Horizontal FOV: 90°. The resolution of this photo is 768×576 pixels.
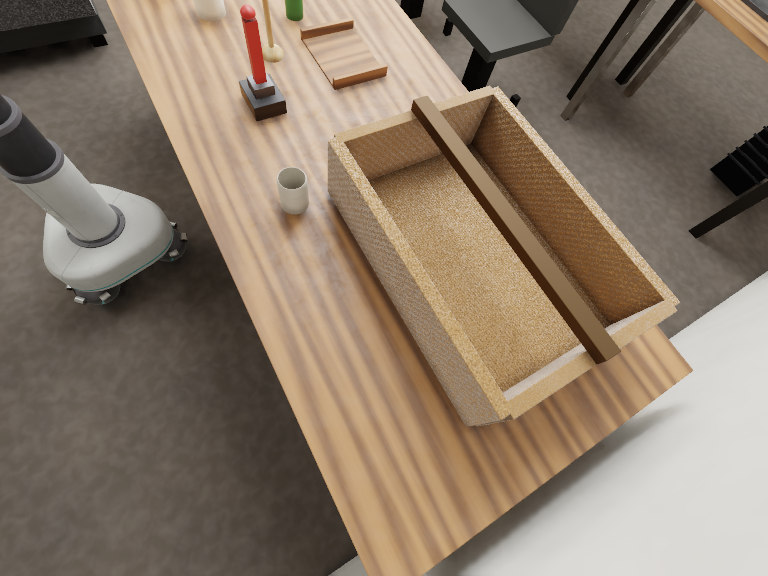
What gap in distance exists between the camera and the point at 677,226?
211.3 centimetres

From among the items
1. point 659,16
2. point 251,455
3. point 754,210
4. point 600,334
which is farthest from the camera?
point 659,16

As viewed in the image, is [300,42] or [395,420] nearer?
[395,420]

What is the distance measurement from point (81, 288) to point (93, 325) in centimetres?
20.0

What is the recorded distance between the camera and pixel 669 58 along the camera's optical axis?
2.742m

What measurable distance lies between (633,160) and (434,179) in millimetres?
1874

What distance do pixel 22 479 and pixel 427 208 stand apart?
1.580 metres

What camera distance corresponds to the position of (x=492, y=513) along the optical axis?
750 millimetres

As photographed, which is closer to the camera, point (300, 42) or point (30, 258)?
point (300, 42)

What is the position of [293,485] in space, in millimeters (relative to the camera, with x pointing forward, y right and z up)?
(1370, -323, -705)

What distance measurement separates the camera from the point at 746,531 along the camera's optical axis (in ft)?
1.578

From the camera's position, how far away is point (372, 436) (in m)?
0.776

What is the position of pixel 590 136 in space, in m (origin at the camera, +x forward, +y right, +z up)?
(2.306, 1.240, 0.910)

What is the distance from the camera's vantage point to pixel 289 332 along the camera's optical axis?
83.8 centimetres

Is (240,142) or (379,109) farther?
(379,109)

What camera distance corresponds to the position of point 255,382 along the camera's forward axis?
1491 mm

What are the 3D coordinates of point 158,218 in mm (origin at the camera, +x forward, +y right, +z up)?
(1430, -840, 259)

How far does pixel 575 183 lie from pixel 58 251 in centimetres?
163.0

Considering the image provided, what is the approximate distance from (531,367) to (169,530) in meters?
1.280

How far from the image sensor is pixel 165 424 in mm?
1392

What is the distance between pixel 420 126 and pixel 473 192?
0.780 ft

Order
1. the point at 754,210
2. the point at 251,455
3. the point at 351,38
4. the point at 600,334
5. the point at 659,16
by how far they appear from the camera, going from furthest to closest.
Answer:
the point at 659,16
the point at 754,210
the point at 251,455
the point at 351,38
the point at 600,334

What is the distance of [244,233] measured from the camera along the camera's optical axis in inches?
36.12
